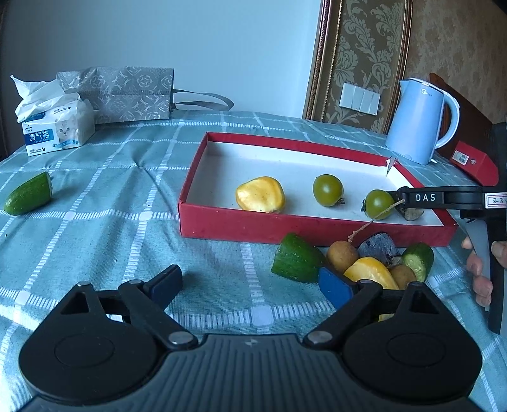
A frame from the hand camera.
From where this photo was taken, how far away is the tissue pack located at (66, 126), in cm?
29.5 cm
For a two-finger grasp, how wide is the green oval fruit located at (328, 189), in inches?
1.4 in
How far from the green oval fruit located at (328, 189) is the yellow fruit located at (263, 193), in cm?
7.6 cm
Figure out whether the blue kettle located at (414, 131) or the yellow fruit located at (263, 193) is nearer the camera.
The yellow fruit
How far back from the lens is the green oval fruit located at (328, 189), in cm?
24.4 cm
